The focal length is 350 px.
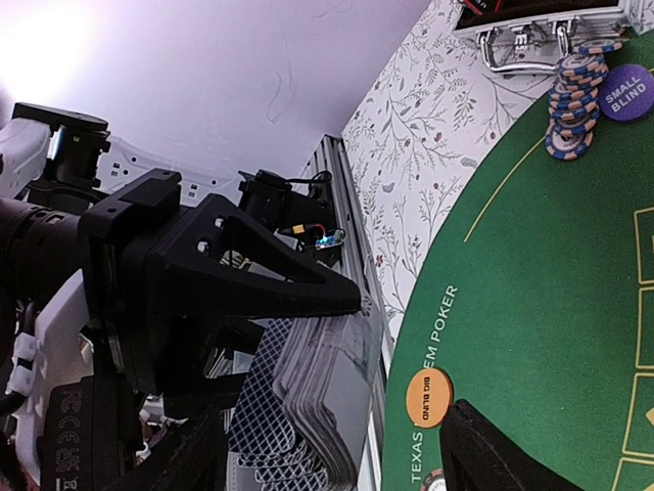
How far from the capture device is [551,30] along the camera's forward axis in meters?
0.206

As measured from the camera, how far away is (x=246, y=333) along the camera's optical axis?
16.7 cm

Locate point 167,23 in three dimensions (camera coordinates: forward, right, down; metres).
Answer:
(0.482, -0.284, -0.389)

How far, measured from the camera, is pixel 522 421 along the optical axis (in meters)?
0.173

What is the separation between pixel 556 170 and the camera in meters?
0.205

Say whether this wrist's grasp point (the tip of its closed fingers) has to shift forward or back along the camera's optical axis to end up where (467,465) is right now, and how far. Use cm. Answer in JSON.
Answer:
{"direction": "back", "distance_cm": 1.9}

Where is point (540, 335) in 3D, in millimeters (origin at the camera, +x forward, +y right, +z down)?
(185, 132, 57)

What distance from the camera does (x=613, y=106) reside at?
0.163 metres

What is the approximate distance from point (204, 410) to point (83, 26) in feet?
2.349

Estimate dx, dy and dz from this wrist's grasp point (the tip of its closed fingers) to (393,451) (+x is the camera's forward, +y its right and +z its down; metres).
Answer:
(0.168, 0.055, 0.127)

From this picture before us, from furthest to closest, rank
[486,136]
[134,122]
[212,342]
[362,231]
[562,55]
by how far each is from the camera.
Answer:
[134,122], [362,231], [486,136], [562,55], [212,342]

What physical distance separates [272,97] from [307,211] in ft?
0.865

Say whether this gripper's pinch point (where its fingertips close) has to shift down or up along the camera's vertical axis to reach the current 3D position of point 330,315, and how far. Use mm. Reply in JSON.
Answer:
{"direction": "up", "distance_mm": 26}

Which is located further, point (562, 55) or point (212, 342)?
point (562, 55)

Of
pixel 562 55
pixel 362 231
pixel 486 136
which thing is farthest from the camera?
pixel 362 231

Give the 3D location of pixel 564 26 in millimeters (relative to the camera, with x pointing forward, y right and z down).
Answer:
(186, 180, -166)

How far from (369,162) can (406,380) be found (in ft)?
0.989

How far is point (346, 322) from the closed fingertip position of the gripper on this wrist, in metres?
0.040

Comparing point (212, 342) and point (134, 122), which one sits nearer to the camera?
point (212, 342)

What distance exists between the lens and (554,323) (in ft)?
0.585

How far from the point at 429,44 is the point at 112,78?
577 mm

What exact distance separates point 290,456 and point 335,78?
624mm

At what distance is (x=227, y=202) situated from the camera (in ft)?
0.487

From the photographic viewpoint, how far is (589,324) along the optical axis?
15.7 cm

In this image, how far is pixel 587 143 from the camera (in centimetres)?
18.1

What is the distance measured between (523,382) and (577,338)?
0.045 meters

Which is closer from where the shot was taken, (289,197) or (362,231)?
(362,231)
